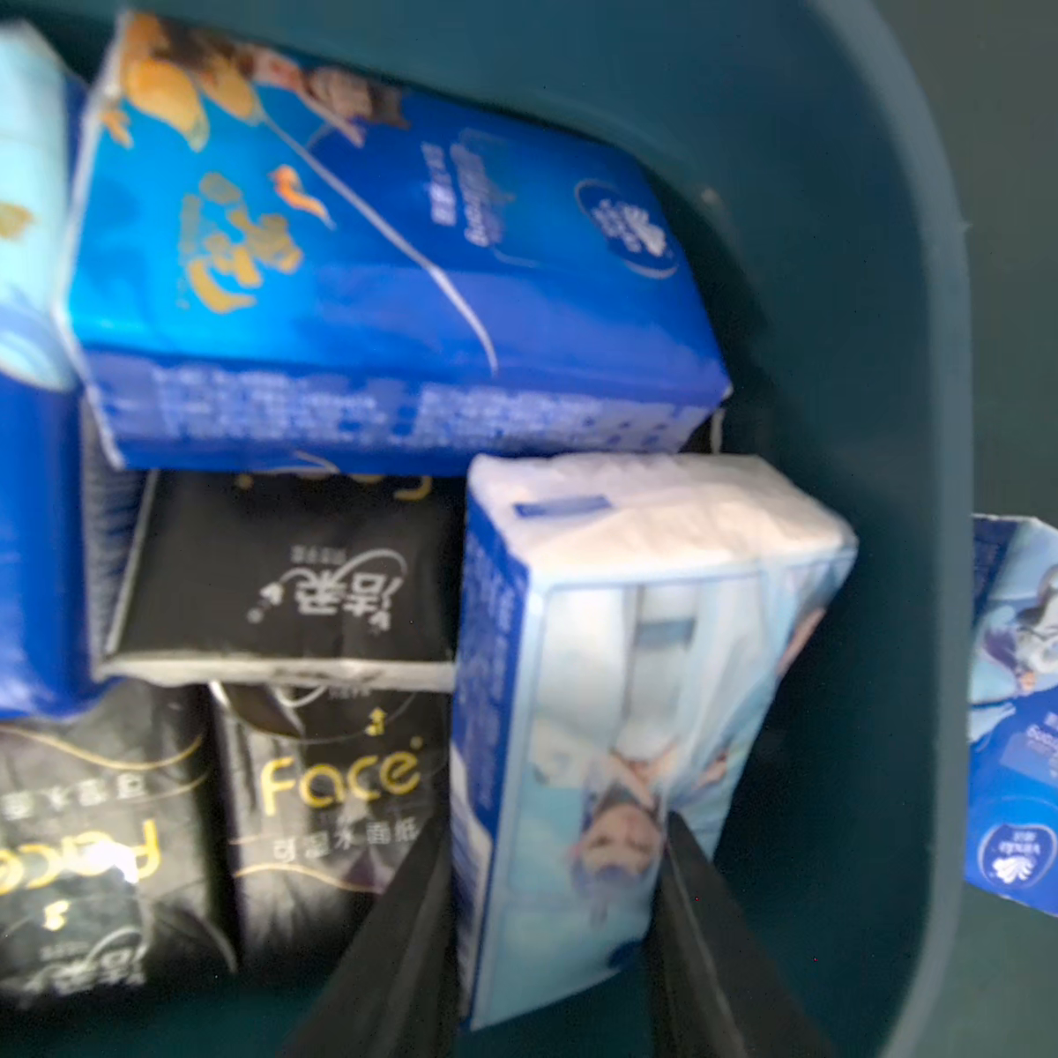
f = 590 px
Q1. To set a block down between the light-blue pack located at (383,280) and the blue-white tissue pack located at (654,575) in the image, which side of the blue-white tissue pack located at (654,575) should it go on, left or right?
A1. Left

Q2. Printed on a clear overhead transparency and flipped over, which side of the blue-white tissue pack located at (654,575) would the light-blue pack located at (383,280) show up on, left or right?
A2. Right

